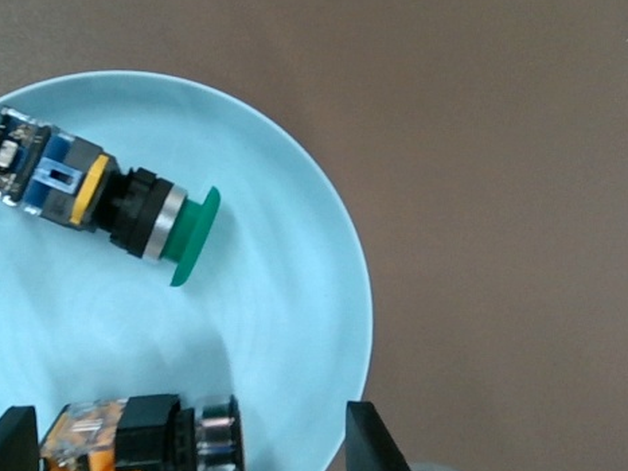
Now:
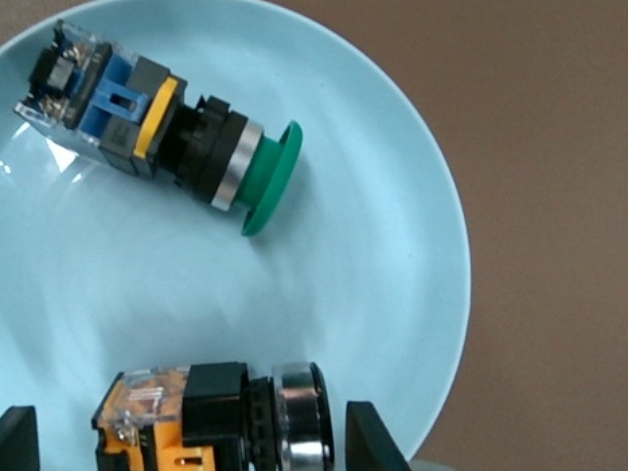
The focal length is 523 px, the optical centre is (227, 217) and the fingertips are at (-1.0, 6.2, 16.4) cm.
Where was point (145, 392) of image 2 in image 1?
[86, 423]
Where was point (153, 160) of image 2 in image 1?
[89, 225]
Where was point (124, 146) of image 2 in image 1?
[62, 214]
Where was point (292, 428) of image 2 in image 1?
[209, 453]
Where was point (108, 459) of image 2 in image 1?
out of view
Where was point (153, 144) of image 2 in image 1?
[87, 214]
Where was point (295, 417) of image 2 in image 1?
[212, 444]
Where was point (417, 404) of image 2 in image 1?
[330, 427]
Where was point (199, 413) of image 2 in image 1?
[129, 443]
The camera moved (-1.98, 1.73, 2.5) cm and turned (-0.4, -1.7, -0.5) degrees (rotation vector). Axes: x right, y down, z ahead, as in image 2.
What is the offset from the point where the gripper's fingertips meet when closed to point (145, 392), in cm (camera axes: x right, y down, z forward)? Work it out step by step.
Match in image 1: (86, 423)
Lens distortion: small
With the camera's turn undone = (86, 423) rotated by (0.4, 1.7, 0.5) degrees = (101, 416)
Shift in x = 101 - 145 = -44 px
Pixels from centre = 101 - 227 = -126 px
Depth = (focal length × move right - pixels from centre × move ahead) / shift = (523 × (-1.98) - (-126) × 2.5) / (-44) = (-1035.54 - (-315)) / (-44) = -720.54 / (-44) = 16.4 cm
Right of the camera = (x - centre x) × depth / focal length = (145 - 227) × 16.4 / 523 = -2.6 cm
Down from the camera = (y - centre y) × depth / focal length = (392 - 217) × 16.4 / 523 = 5.5 cm
Offset = (right, down, depth) - fingertips = (-2.6, 5.5, 16.4) - (-1.0, 6.2, 16.4) = (-1.6, -0.7, 0.0) cm
Between the fingers? yes
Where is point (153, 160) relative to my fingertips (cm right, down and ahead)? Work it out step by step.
Match in image 1: (89, 225)
Lens distortion: small
With the camera's turn undone = (89, 225) rotated by (0.4, 1.7, 0.5) degrees = (105, 220)
Shift in y = 220 - 160 = 60 px
Pixels from centre = 220 - 217 = 3 px
Depth = (focal length × move down - pixels from centre × move ahead) / shift = (523 × 1.73 - 3 × 2.5) / 60 = (904.79 - 7.5) / 60 = 897.29 / 60 = 15.0 cm
Right of the camera = (x - centre x) × depth / focal length = (153 - 227) × 15.0 / 523 = -2.1 cm
Down from the camera = (y - centre y) × depth / focal length = (160 - 217) × 15.0 / 523 = -1.6 cm
Offset = (right, down, depth) - fingertips = (-2.1, -1.6, 15.0) - (-1.0, 6.2, 16.4) = (-1.1, -7.8, -1.4) cm
Between the fingers? no
